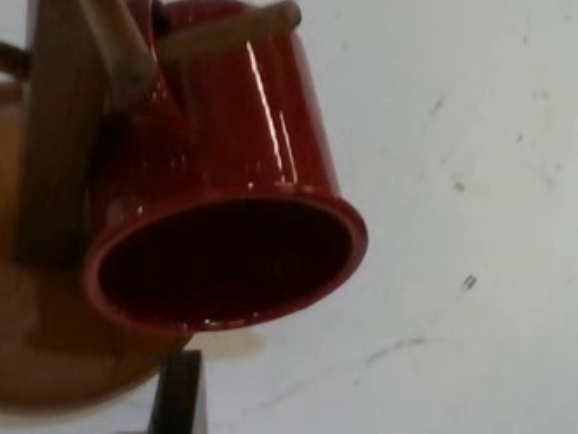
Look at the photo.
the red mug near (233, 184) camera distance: 32.7 centimetres
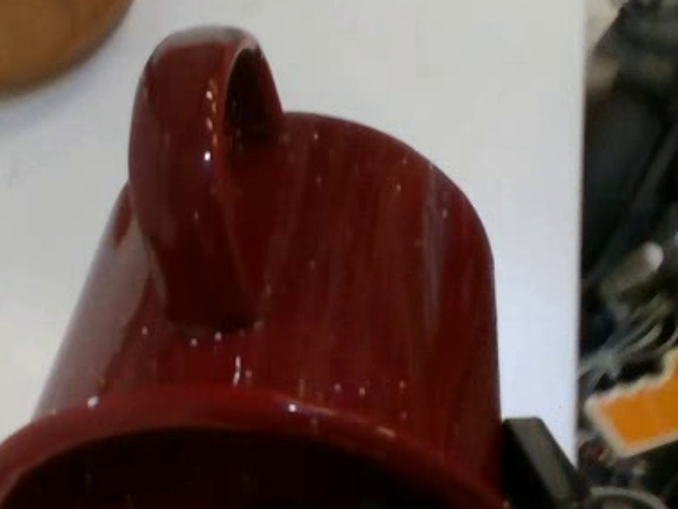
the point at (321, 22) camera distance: 45.8 centimetres
